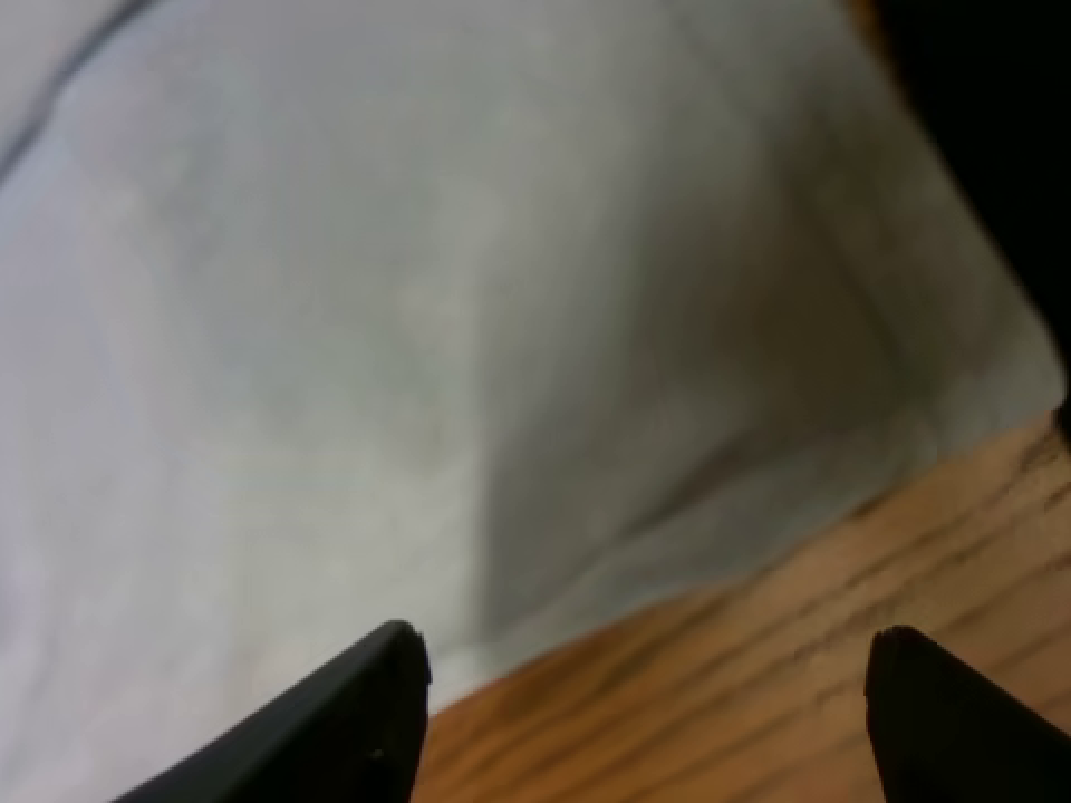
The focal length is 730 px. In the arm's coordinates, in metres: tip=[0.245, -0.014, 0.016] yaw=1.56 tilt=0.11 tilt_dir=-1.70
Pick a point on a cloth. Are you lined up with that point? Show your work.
Cloth: pixel (476, 302)
Where the gripper would land: (662, 543)
Offset right in the image ≈ -0.028 m
Offset up in the image ≈ 0.040 m
Image right, in the arm's axes = (cos(yaw), sin(yaw)) = (cos(1.56), sin(1.56)) = (0.011, 1.000)
Image up, in the arm's axes = (-sin(yaw), cos(yaw)) = (-1.000, 0.011)
Move = offset right · image right + offset up · image up = -0.028 · (0.011, 1.000) + 0.040 · (-1.000, 0.011) = (-0.040, -0.028) m
New position = tip + move = (0.245, -0.014) + (-0.040, -0.028) = (0.205, -0.042) m
Distance to move = √((-0.040)² + (-0.028)²) = 0.049 m
Lined up (within 0.02 m)? 0.049 ≥ 0.02, so no
